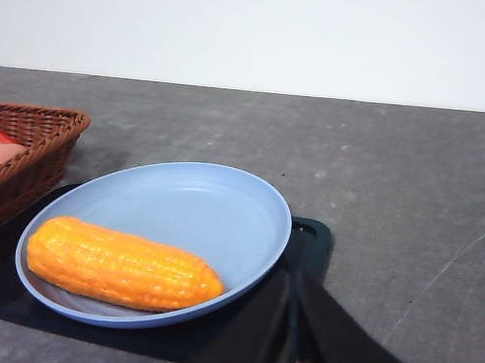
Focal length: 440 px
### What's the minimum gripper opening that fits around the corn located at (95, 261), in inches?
I'd estimate 1.7 in.

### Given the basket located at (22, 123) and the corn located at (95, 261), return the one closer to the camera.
The corn is nearer.

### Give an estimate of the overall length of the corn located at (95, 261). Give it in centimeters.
It comes to about 12.9 cm.

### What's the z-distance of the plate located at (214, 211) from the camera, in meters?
The camera is 0.398 m from the plate located at (214, 211).

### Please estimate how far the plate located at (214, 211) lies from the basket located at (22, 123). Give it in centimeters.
Close to 24.6 cm.

